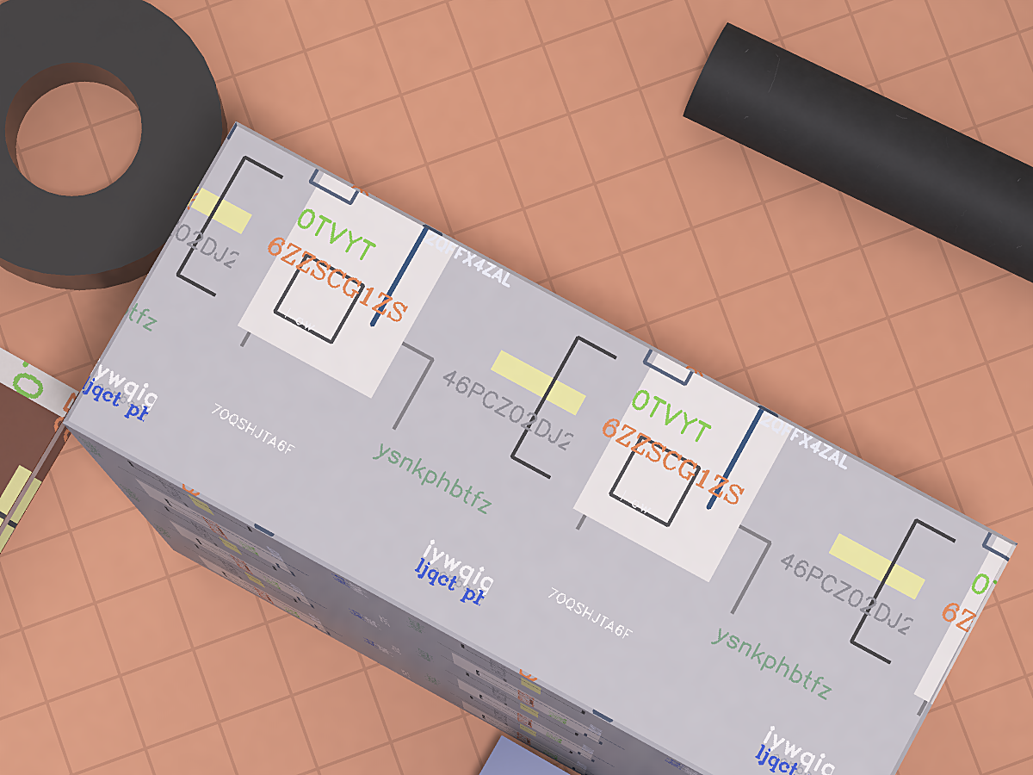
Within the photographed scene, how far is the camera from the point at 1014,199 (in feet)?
2.716

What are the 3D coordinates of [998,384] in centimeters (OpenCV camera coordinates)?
(11.4, -0.1, 84.7)

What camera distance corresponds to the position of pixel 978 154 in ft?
2.728

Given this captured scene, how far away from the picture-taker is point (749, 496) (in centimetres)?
63.1

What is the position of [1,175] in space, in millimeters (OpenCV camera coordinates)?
(-120, -49, 835)

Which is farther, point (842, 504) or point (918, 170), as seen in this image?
point (918, 170)

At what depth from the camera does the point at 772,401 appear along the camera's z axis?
84.6 centimetres

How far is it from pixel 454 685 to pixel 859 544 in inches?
6.07

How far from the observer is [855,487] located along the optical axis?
0.631 m

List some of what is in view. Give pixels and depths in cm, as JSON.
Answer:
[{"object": "box", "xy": [520, 493], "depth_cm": 63.1}]

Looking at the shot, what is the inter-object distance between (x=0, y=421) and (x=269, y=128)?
0.317ft

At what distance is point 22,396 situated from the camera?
0.827 meters

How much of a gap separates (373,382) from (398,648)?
122 millimetres

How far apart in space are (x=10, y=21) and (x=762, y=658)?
0.299m

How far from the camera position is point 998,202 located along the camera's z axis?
2.715ft

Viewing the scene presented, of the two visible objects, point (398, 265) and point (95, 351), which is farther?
point (95, 351)

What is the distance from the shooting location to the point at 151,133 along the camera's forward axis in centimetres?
83.6

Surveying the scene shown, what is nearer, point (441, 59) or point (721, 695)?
point (721, 695)
